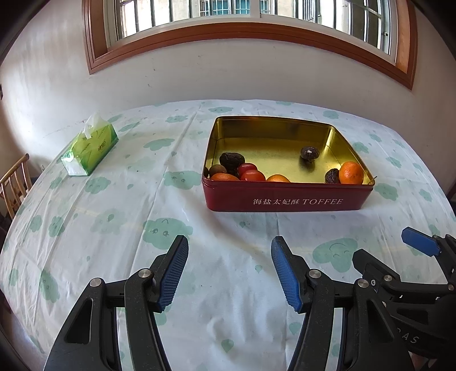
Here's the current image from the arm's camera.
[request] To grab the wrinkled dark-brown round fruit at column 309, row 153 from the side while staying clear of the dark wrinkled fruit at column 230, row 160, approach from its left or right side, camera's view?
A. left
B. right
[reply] B. right
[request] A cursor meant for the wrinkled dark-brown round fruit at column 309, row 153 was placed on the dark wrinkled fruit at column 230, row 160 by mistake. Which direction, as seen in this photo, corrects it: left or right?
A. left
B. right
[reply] B. right
